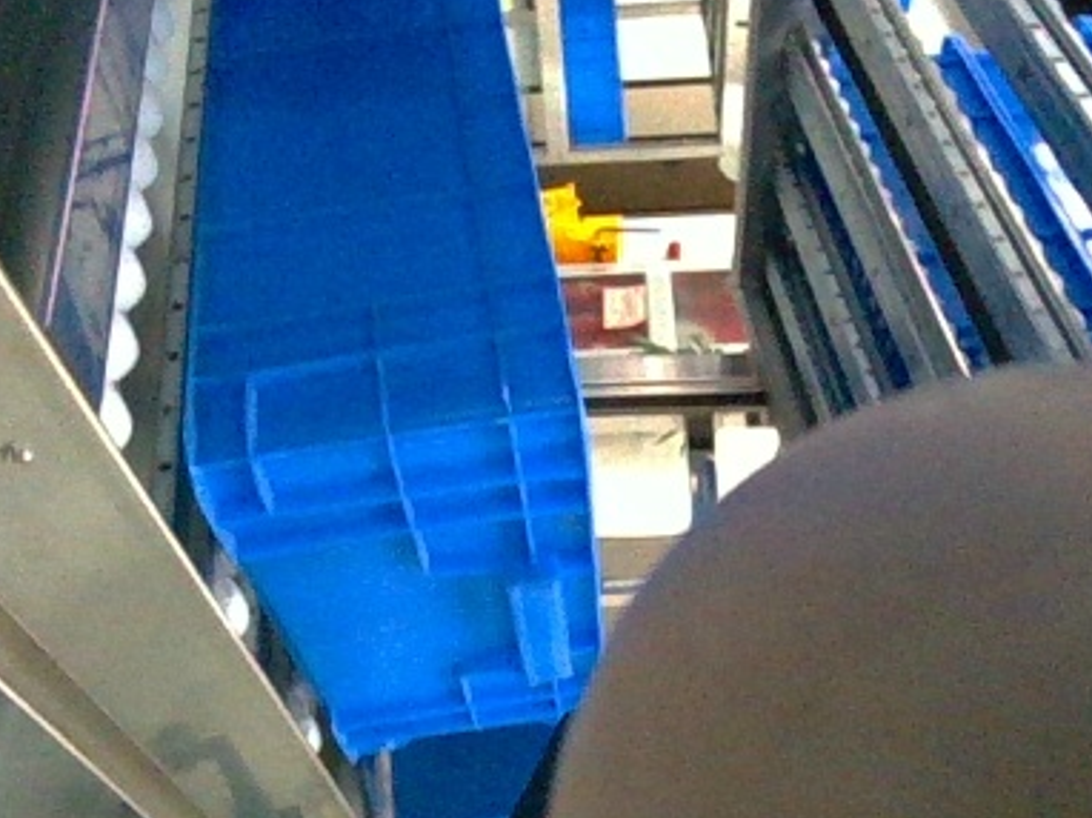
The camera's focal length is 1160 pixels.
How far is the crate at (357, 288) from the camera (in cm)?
49.5
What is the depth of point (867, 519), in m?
0.074
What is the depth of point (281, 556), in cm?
48.3
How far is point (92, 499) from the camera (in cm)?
35.3
